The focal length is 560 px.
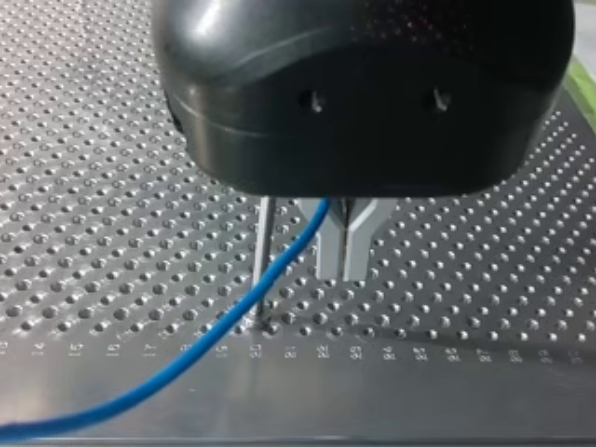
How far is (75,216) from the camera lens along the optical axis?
392mm

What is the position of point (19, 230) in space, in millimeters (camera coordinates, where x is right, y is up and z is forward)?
(-184, -4, 376)

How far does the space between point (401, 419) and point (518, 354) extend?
94 mm

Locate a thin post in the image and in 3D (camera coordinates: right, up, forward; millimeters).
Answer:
(263,252), at (-19, -16, 304)

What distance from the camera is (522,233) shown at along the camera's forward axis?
43.5 cm

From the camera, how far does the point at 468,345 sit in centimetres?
34.9

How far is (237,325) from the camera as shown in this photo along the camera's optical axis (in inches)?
13.33

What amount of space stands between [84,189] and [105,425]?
0.190m

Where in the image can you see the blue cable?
(289, 256)

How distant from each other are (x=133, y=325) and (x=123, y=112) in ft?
0.745

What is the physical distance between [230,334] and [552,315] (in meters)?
0.214

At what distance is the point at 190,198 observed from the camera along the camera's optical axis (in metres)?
0.421

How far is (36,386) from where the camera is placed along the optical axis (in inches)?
11.64

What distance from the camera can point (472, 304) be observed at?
0.374 metres

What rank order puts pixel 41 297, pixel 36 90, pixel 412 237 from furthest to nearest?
1. pixel 36 90
2. pixel 412 237
3. pixel 41 297

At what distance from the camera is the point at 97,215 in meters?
0.395

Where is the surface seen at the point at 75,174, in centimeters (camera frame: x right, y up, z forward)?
(-16.7, 3.7, 42.6)

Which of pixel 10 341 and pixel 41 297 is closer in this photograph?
pixel 10 341

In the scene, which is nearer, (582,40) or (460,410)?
(460,410)
